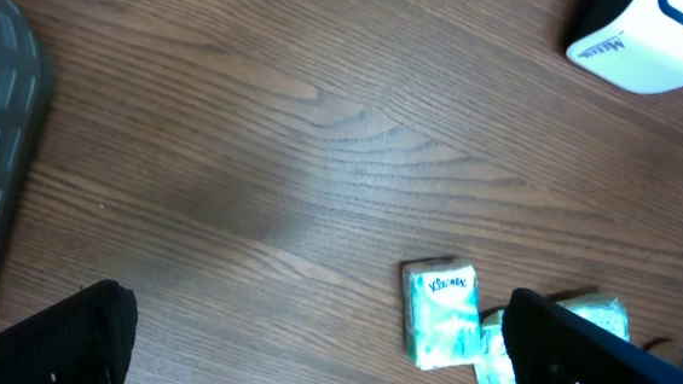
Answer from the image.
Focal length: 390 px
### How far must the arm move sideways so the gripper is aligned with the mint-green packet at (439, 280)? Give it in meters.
0.090 metres right

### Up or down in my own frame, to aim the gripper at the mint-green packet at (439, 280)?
down

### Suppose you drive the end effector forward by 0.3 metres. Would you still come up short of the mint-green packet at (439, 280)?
no

